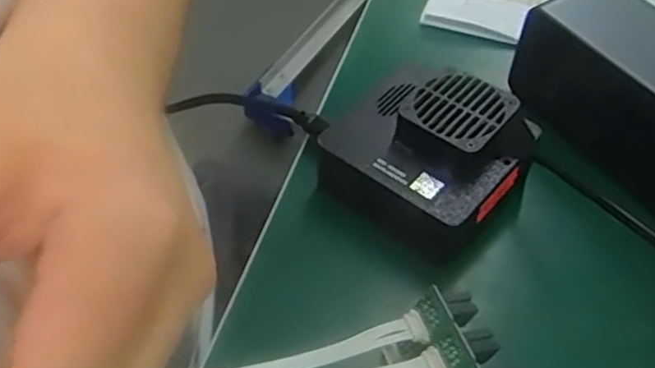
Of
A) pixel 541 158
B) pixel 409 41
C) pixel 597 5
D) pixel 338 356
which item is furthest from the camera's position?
pixel 409 41

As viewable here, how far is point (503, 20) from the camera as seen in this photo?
355 mm

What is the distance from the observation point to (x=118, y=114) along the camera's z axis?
0.174m

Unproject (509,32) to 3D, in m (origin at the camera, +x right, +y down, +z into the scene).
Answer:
(0.100, -0.083, 0.354)

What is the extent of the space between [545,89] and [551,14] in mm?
38

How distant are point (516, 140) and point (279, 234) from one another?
0.117 meters

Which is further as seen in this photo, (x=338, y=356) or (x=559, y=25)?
(x=559, y=25)

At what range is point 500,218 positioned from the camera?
0.960 ft

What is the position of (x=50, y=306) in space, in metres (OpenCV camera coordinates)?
(-0.061, 0.027, 0.136)

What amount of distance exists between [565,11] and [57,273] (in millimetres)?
245

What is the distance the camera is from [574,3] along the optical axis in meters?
0.288

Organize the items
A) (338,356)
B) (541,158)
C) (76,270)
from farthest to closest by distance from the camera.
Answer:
(541,158) → (338,356) → (76,270)

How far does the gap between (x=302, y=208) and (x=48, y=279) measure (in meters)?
0.173

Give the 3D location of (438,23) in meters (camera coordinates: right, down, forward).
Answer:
(0.064, -0.093, 0.374)

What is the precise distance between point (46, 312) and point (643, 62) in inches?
9.70

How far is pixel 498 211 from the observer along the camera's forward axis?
29.4 cm

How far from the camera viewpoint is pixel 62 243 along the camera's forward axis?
14.1cm

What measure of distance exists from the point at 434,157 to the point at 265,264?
94 mm

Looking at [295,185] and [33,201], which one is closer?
[33,201]

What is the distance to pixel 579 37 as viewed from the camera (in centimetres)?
28.6

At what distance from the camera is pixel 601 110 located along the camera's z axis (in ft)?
0.957

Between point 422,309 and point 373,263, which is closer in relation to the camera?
point 422,309

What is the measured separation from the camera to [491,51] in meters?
0.360
